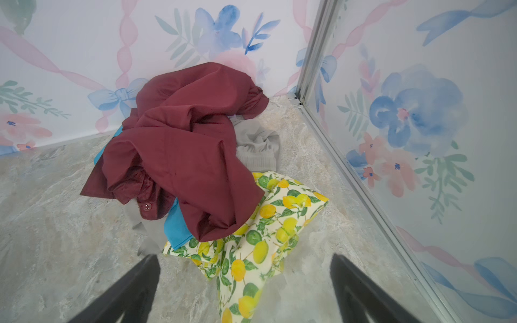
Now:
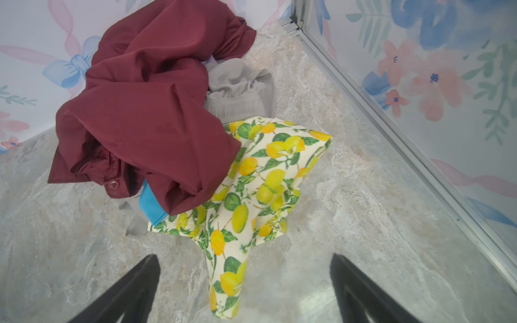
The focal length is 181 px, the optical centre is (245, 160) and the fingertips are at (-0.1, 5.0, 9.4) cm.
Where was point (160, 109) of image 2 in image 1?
[207, 156]
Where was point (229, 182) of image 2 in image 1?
[250, 221]
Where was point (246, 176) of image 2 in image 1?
[266, 219]
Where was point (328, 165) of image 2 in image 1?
[320, 218]
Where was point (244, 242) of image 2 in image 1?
[263, 271]
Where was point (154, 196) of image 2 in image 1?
[184, 223]
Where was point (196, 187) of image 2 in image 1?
[228, 221]
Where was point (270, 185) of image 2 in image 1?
[286, 229]
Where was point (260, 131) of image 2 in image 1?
[277, 185]
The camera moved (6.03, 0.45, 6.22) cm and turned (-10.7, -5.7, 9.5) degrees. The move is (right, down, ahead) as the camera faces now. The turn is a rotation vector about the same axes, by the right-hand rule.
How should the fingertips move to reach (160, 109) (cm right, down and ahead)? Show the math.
In image 1: (207, 156)
Lens distortion: small
With the camera's turn undone = (207, 156) rotated by (10.7, 5.7, -9.5) degrees = (222, 127)
Disparity in x = 222 − 160 = 62 px
Pixels from centre = 222 − 245 = -23 px
Depth = (focal length × move right − pixels from centre × move ahead) / disparity = (181 × 6.03 − (-23) × 6.22) / 62 = (1091.43 − (-143.06)) / 62 = 1234.49 / 62 = 19.9 cm
Right of the camera ≈ -9.2 cm
Down from the camera ≈ -5.2 cm
Offset = (right, down, depth) − fingertips = (-9.2, -5.2, 19.9) − (-0.1, 5.0, 9.4) = (-9.1, -10.2, 10.5) cm
Would closing now pinch that exact spot? no
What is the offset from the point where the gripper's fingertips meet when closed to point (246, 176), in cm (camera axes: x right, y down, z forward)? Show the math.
In image 1: (266, 219)
Lens distortion: small
With the camera's turn undone = (266, 219) rotated by (10.7, 5.7, -9.5) degrees = (290, 179)
Disparity in x = 290 − 246 = 44 px
Pixels from centre = 290 − 245 = 45 px
Depth = (focal length × move right − pixels from centre × move ahead) / disparity = (181 × 6.03 − 45 × 6.22) / 44 = (1091.43 − 279.9) / 44 = 811.53 / 44 = 18.4 cm
Right of the camera = (x − centre x) × depth / focal length = (246 − 245) × 18.4 / 181 = 0.1 cm
Down from the camera = (y − centre y) × depth / focal length = (176 − 160) × 18.4 / 181 = 1.6 cm
Offset = (right, down, depth) − fingertips = (0.1, 1.6, 18.4) − (-0.1, 5.0, 9.4) = (0.2, -3.4, 9.0) cm
Would closing now pinch that exact spot? no
